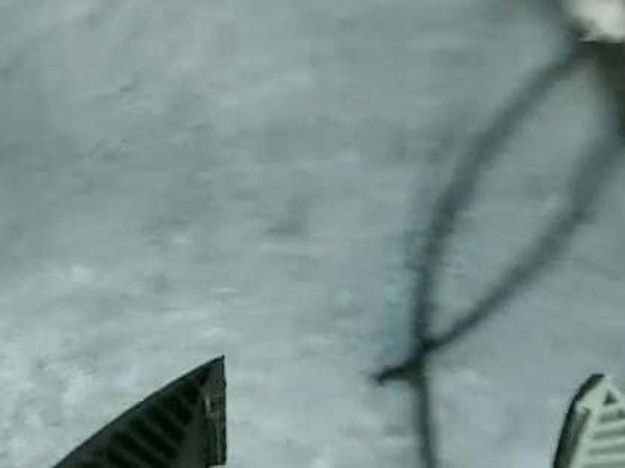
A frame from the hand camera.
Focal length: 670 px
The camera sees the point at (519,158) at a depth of 0.181 m.
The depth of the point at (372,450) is 0.191 m.
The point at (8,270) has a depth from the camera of 0.186 m.
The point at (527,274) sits 0.184 m from the camera.
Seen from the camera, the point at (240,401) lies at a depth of 0.189 m.
